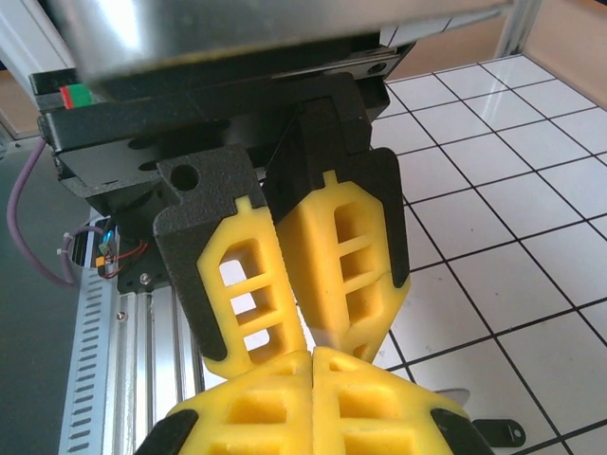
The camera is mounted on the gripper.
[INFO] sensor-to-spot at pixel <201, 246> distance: 8.4 cm
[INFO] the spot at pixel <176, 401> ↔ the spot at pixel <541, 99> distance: 73.2 cm
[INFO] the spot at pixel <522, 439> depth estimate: 32.6 cm
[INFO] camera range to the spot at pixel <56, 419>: 36.0 cm
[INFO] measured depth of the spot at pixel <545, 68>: 71.6 cm
